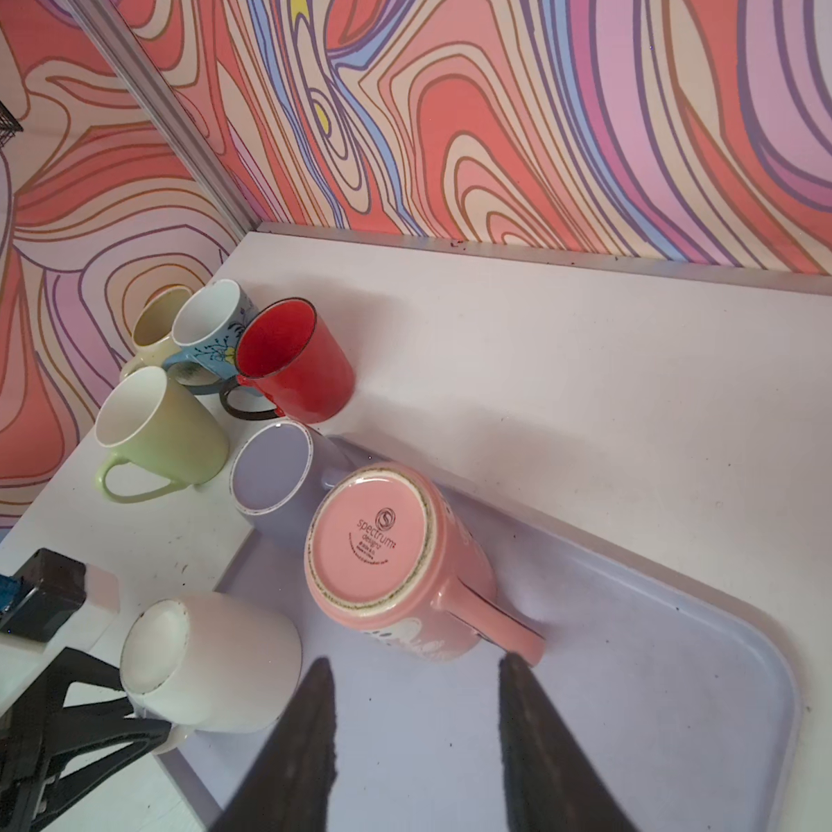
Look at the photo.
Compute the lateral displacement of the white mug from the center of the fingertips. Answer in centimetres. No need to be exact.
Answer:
left by 12 centimeters
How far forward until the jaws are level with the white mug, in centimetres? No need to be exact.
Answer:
~14 centimeters
